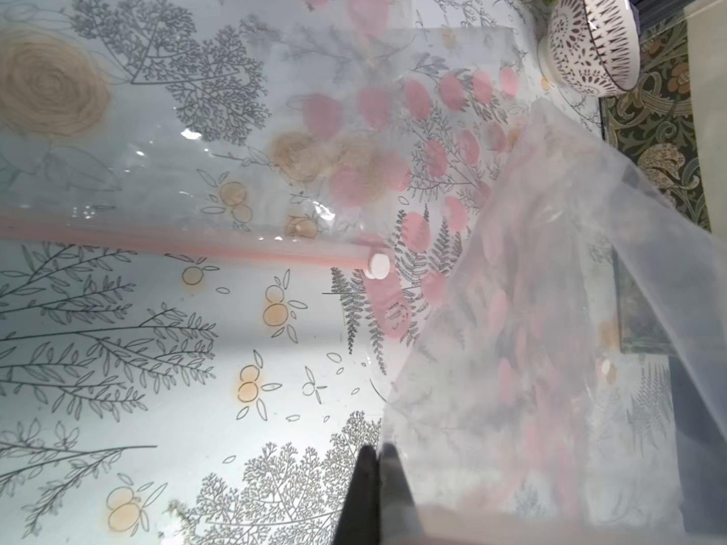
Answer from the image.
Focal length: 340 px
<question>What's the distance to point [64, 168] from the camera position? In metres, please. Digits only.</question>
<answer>0.139</answer>
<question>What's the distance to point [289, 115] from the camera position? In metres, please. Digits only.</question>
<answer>0.192</answer>
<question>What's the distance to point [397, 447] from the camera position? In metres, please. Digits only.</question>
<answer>0.213</answer>
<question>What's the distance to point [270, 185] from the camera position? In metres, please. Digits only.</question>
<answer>0.183</answer>
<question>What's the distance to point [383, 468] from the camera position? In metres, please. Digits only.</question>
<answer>0.085</answer>
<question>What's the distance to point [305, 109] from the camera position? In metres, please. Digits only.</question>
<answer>0.197</answer>
